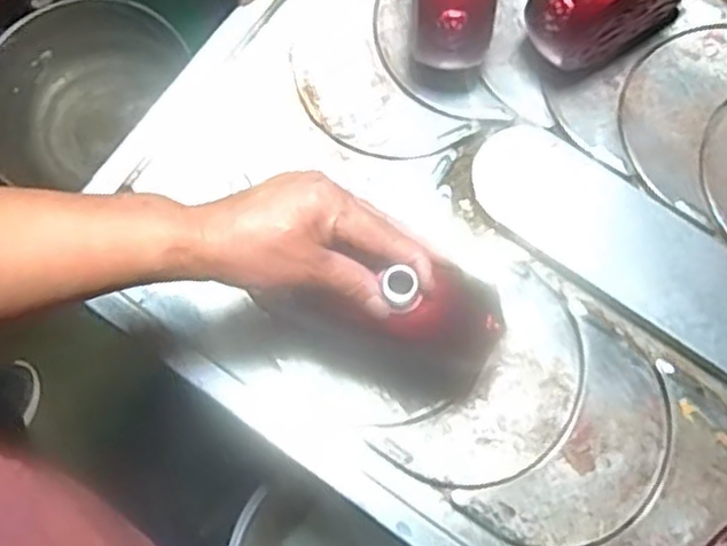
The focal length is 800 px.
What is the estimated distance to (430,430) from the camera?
1.965ft

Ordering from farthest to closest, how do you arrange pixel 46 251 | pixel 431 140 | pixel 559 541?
pixel 431 140, pixel 559 541, pixel 46 251

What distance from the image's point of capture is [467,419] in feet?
1.972

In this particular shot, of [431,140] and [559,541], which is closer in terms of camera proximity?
[559,541]

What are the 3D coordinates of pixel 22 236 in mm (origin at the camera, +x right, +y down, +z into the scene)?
(-163, -18, 386)

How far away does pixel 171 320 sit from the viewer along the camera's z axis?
0.625 metres

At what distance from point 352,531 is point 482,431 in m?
0.663

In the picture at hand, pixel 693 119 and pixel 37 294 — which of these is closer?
pixel 37 294

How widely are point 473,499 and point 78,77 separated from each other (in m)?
0.998

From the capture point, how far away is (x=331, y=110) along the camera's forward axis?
2.145 feet

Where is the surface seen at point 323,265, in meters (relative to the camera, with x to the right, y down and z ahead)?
(-0.022, -0.004, 0.444)

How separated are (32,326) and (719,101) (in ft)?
3.436

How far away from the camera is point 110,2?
1223mm

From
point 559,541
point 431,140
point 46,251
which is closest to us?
point 46,251

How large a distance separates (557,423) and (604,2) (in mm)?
307

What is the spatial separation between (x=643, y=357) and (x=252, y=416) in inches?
11.73

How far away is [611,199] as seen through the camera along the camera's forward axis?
632 millimetres

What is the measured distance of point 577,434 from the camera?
0.603 meters

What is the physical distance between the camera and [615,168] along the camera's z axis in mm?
639

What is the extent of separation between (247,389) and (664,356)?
31.7 centimetres

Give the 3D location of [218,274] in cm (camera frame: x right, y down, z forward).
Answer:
(-7.8, 0.1, 43.6)

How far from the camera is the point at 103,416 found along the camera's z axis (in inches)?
49.83
